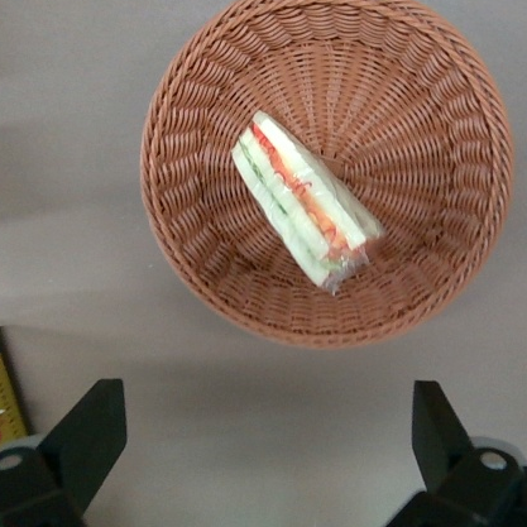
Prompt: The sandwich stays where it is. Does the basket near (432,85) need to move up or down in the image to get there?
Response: down

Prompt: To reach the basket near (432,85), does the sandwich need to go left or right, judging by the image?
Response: right

